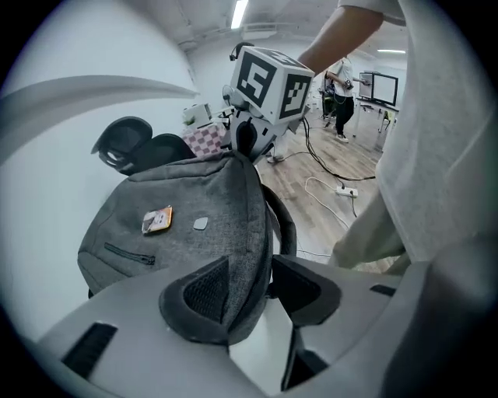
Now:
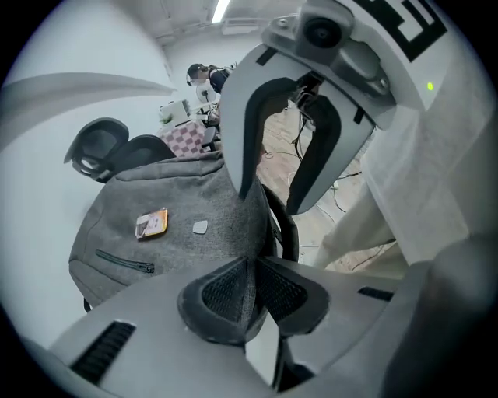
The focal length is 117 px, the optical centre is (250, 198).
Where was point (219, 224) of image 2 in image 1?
[218, 220]
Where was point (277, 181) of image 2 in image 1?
[294, 185]
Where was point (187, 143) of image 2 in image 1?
[208, 144]
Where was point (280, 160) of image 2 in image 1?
[299, 164]
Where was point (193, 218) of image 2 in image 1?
[195, 215]
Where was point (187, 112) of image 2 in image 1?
[209, 115]
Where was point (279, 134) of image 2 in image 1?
[299, 138]
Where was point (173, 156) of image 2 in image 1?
[191, 157]
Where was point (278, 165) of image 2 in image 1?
[296, 170]
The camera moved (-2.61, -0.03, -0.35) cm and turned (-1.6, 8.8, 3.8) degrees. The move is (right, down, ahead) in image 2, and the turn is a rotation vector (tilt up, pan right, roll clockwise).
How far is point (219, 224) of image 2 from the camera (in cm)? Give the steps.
In image 1: (218, 220)
Lens distortion: small
With the camera's turn undone = (218, 220) rotated by (1.6, -8.8, -3.8) degrees = (199, 221)
Shift in x = 199 - 219 = -20 px
Pixels from centre = 199 - 250 = -51 px
Depth = (focal length × move right - pixels from centre × move ahead) / shift = (117 × (-2.61) - (-51) × (-0.35)) / (-20) = (-305.37 - 17.85) / (-20) = -323.22 / (-20) = 16.2 cm
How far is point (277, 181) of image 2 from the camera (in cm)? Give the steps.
In image 1: (294, 185)
Lens distortion: small
With the camera's turn undone = (294, 185) rotated by (1.6, -8.8, -3.8) degrees = (274, 180)
Shift in x = 274 - 277 = -3 px, too small to triangulate
Estimated depth ≈ 128.3 cm
